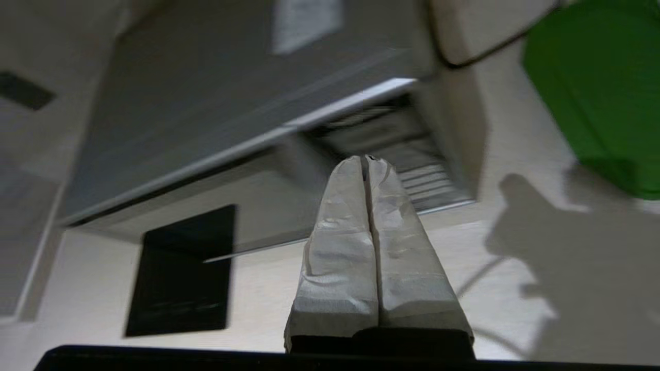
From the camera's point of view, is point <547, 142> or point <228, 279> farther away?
point <228, 279>
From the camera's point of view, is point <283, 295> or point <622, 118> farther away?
point <283, 295>
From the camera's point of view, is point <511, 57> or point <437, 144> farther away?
point <511, 57>
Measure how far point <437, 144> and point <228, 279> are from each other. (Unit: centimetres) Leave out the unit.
47.6
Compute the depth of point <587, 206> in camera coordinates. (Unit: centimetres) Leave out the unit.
38.0
